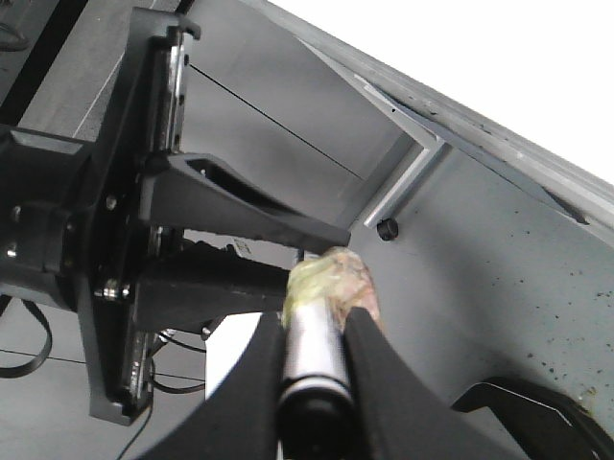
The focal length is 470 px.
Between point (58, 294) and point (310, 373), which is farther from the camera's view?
point (58, 294)

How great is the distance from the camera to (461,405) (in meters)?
0.977

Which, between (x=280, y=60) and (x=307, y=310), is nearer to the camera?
(x=307, y=310)

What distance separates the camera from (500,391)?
3.048 ft

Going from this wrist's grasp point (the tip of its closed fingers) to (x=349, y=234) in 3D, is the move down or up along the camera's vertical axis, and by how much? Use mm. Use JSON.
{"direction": "up", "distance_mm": 26}

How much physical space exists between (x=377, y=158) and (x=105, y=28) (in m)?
0.755

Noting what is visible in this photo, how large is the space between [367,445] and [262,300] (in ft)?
0.399

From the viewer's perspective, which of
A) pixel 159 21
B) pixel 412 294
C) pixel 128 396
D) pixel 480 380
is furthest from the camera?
pixel 412 294

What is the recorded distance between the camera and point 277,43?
100.5cm

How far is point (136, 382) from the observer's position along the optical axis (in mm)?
223

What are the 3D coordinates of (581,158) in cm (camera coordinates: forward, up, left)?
(22.7, 2.9, -13.0)

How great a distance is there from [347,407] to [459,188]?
126.4cm

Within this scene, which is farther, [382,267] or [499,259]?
[382,267]

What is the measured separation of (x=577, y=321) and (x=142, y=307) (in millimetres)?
1002

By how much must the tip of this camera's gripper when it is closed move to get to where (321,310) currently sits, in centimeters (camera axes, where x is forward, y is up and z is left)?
(-0.8, 1.1, -0.2)

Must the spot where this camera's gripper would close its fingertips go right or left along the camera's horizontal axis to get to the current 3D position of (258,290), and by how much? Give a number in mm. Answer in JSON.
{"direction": "left", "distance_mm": 22}

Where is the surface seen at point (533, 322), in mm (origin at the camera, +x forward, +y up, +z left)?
(1024, -222, -483)

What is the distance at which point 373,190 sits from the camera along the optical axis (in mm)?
1414

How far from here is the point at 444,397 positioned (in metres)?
1.108

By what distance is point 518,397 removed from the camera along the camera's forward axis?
35.59 inches

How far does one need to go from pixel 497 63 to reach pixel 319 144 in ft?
3.242

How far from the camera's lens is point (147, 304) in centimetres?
18.5

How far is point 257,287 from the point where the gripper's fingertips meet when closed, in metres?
0.076

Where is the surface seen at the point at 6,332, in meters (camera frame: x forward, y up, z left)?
(0.964, -0.228, 0.620)

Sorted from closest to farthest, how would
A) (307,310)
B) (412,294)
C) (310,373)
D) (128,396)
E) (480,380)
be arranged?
(310,373), (307,310), (128,396), (480,380), (412,294)

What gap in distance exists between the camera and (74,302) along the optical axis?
0.178m

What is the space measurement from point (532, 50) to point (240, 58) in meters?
0.859
